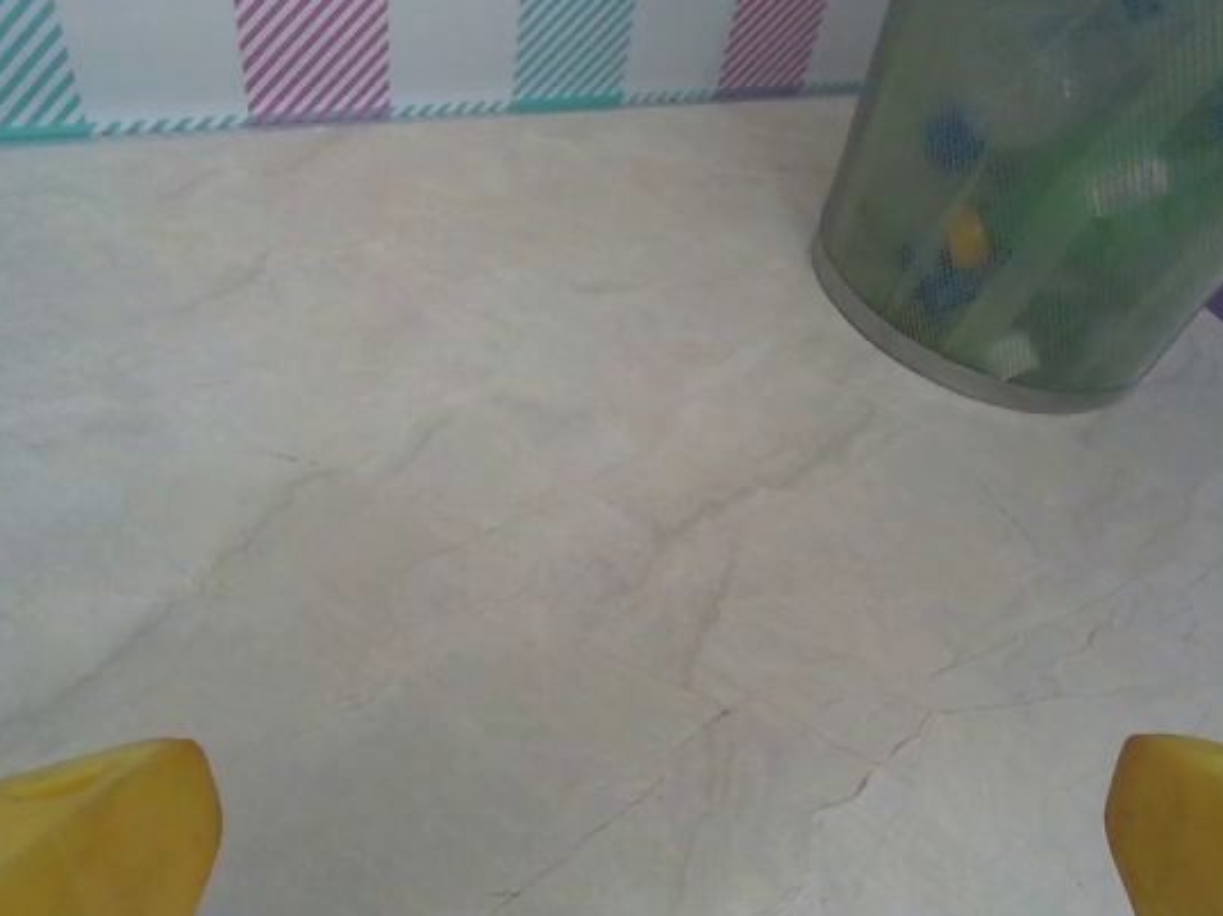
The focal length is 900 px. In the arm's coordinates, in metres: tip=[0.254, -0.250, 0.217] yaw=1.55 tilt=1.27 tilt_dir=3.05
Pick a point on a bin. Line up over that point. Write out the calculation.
Bin: at (1103, 98)
Where the gripper would land: below the picture
Error right in the picture ≈ 0.193 m
Error up in the picture ≈ 0.323 m
Picture right, in the arm's axes = (cos(yaw), sin(yaw)) = (cos(1.55), sin(1.55)) = (0.021, 1.000)
Picture up, in the arm's axes = (-sin(yaw), cos(yaw)) = (-1.000, 0.021)
Move = error right × picture right + error up × picture up = 0.193 × (0.021, 1.000) + 0.323 × (-1.000, 0.021) = (-0.319, 0.200) m
Target = tip + move = (0.254, -0.250) + (-0.319, 0.200) = (-0.065, -0.050) m
Length of the move = √((-0.319)² + 0.200²) = 0.377 m
Lined up already (within 0.02 m)? 0.377 ≥ 0.02, so no
